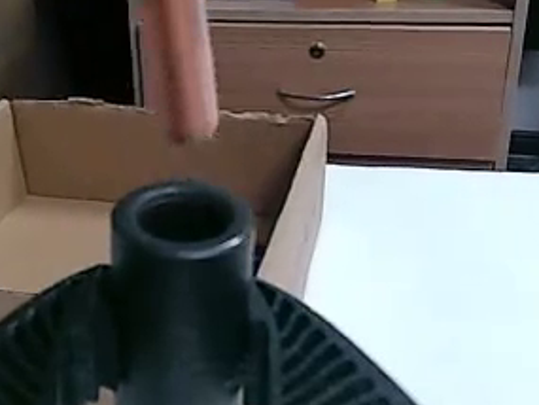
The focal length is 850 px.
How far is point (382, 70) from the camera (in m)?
1.228
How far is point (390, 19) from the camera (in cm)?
120.2
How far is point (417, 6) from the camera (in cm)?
121.6
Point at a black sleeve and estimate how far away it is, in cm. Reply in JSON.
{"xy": [182, 313], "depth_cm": 12.3}
